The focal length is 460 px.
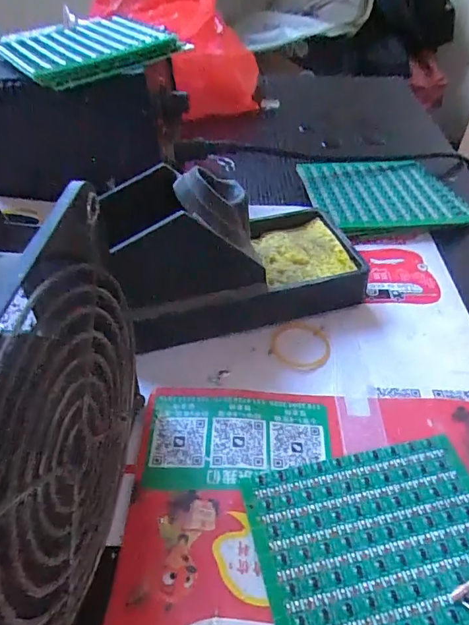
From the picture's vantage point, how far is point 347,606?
0.522ft

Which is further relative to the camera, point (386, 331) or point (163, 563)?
point (386, 331)

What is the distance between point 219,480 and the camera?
7.53 inches

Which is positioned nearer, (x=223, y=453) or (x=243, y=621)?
(x=243, y=621)

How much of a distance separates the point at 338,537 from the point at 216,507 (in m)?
0.048

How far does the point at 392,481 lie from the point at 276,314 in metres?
0.104

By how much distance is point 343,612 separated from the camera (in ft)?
0.518

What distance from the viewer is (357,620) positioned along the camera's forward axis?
0.156 m

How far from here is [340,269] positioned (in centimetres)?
26.9

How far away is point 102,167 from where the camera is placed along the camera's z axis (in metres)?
0.332

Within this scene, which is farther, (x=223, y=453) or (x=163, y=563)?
(x=223, y=453)

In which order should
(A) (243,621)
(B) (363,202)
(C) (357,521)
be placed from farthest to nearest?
(B) (363,202)
(C) (357,521)
(A) (243,621)

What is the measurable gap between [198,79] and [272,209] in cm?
18.8

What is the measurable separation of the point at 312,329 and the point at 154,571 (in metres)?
0.145

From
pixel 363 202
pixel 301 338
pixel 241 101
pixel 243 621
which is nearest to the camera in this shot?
pixel 243 621

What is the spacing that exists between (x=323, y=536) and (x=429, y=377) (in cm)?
10.5

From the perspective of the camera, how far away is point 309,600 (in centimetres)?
16.0

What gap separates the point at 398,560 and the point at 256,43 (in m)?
1.136

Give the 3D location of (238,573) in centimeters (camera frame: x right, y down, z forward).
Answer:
(0.1, 9.5, 16.7)

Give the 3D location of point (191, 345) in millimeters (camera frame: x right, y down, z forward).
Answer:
(-23, 18, 249)

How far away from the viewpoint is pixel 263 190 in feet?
1.234

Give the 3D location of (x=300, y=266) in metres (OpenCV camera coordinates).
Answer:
(0.039, -0.027, 0.269)

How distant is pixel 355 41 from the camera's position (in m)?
1.295
